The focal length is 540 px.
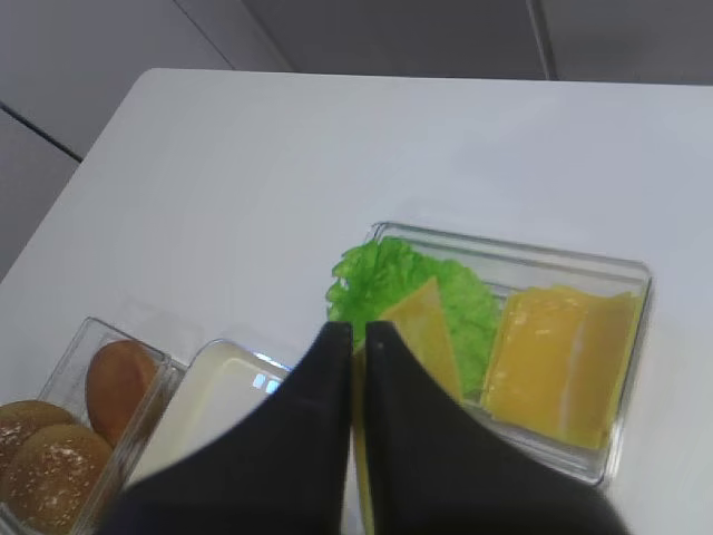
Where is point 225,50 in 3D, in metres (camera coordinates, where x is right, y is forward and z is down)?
(-0.348, 1.419, -0.519)

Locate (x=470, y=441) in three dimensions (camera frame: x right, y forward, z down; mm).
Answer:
(14, 70, 25)

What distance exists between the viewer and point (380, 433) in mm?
83

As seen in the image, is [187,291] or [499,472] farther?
[187,291]

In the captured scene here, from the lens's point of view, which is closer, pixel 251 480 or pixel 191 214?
pixel 251 480

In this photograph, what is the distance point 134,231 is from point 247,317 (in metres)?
0.242

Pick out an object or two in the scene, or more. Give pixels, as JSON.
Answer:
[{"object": "yellow cheese slice", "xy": [423, 336]}]

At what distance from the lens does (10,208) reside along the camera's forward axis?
1.001 meters

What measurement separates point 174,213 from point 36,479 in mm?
311

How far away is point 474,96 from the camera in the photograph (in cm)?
53.1

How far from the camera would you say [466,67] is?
1.032 meters

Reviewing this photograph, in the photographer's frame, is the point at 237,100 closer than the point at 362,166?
No

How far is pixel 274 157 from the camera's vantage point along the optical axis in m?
0.622

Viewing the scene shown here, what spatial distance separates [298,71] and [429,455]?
158.0 centimetres

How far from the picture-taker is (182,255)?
0.615 metres

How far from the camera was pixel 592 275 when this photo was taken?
356 mm

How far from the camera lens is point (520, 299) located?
380 mm

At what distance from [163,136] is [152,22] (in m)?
0.616
